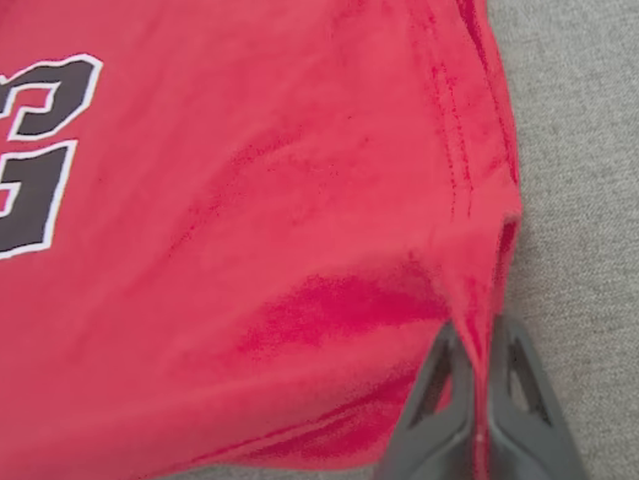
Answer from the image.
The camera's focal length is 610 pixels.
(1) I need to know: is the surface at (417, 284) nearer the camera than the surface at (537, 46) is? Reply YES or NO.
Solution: YES.
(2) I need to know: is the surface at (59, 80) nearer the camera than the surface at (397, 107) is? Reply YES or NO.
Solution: NO.
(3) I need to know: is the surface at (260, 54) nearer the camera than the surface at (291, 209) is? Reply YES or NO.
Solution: NO.
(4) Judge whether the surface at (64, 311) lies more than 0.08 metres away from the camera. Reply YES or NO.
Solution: YES.
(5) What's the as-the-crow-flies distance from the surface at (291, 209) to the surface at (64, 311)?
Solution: 0.071 metres.
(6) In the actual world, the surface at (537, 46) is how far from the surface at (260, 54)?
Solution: 0.094 metres.
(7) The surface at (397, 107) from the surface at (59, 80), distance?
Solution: 0.141 metres.
